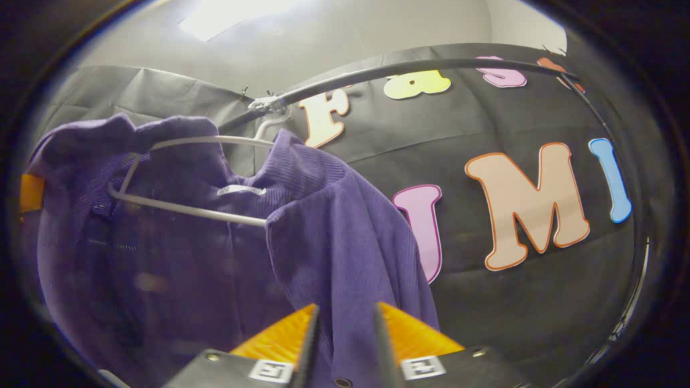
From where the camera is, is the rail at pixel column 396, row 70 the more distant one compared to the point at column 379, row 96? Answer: no
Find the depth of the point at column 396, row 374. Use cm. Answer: 5.0
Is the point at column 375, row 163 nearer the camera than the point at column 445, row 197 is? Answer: no
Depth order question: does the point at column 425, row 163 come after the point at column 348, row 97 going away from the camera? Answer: no
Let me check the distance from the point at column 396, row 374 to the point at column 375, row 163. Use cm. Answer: 55.1
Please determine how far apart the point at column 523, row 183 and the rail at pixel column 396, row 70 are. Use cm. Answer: 39.9
